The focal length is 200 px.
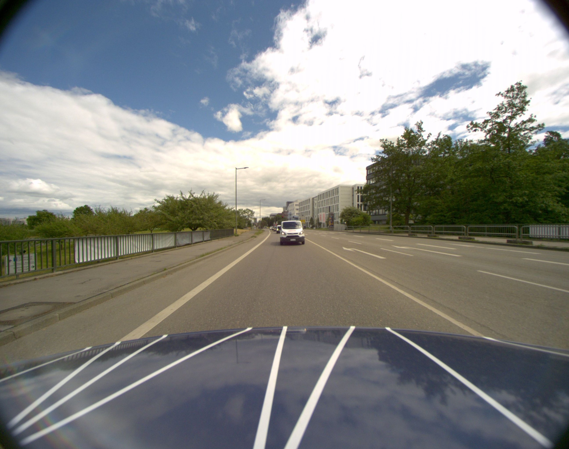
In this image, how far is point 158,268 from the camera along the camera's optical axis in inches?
300

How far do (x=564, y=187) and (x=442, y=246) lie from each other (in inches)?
897

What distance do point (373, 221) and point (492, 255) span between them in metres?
48.0

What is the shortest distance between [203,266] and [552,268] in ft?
40.7

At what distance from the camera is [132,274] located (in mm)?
6648

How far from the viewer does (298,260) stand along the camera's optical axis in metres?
9.39

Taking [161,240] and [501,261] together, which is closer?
[501,261]

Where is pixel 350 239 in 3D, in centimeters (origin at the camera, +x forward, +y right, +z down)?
(2055, 670, 132)

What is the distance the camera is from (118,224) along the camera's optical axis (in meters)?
31.3

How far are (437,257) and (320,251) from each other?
5.71m

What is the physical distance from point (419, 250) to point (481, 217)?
16.1 m

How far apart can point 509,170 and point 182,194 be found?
33382mm

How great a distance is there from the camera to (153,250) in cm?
1040

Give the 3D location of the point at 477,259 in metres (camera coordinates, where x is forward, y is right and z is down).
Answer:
(8.34, 8.00, 1.37)

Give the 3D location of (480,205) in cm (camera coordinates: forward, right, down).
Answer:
(2417, 2358, -251)

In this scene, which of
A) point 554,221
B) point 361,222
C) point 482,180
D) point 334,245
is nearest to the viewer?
point 334,245

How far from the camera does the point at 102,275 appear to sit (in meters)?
6.44

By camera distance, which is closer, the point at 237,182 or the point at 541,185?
the point at 541,185

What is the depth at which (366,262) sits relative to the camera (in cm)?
860

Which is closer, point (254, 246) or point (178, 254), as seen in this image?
point (178, 254)

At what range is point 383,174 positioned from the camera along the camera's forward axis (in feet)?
102

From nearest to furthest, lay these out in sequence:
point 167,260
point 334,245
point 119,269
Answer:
point 119,269 → point 167,260 → point 334,245

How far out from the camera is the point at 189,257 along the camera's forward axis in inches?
397
